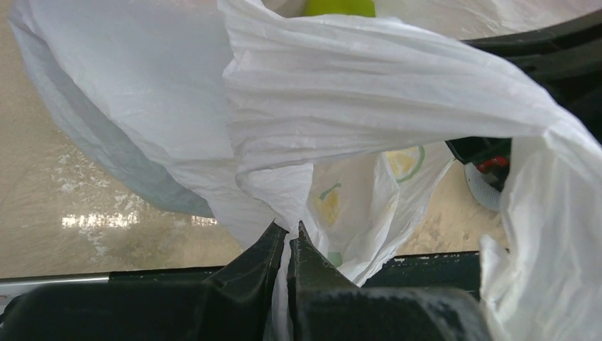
[INFO] point 17,237 depth from viewpoint (centimetres): 24.3
[INFO] point 459,283 vs point 98,199 closest: point 98,199
[INFO] Distance (point 25,165, point 491,188) (centimetres): 56.2
[INFO] point 444,272 depth value (centimetres): 45.2
[INFO] point 25,165 distance from lens (centimetres): 23.7
[INFO] camera range to point 5,188 (centimetres): 23.4
[INFO] point 491,188 depth estimate (centimetres): 47.1
